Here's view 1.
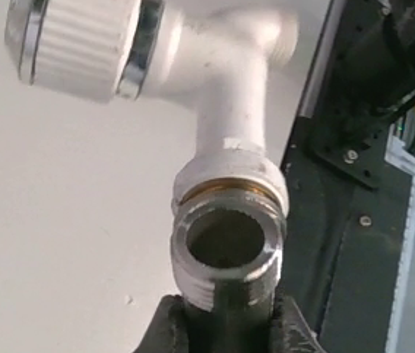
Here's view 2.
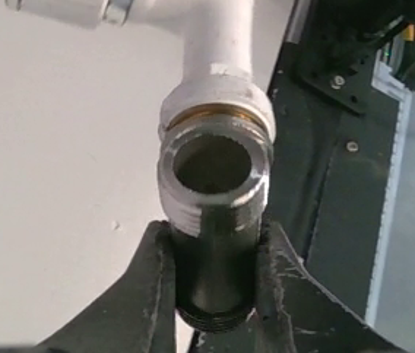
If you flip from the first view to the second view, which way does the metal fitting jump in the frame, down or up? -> Up.
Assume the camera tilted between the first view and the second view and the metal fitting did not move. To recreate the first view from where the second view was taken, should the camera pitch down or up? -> Up.
